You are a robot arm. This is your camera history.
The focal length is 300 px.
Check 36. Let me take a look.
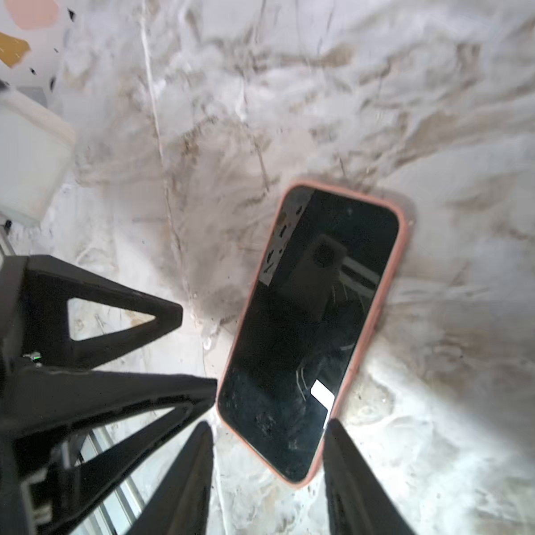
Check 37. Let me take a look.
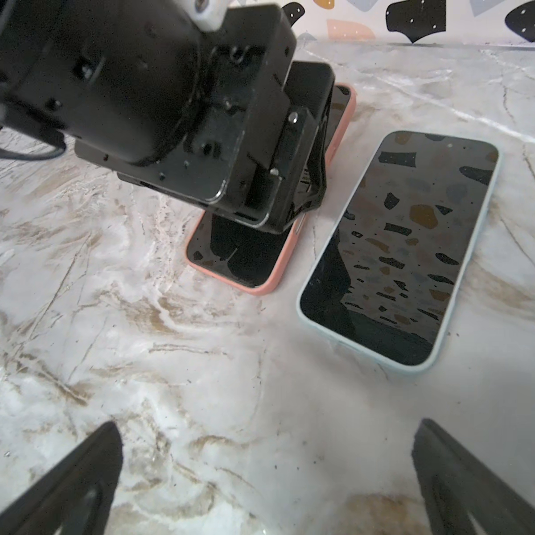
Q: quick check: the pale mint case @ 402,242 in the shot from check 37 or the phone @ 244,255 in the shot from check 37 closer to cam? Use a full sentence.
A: For the pale mint case @ 402,242 in the shot from check 37 versus the phone @ 244,255 in the shot from check 37, closer to the camera is the pale mint case.
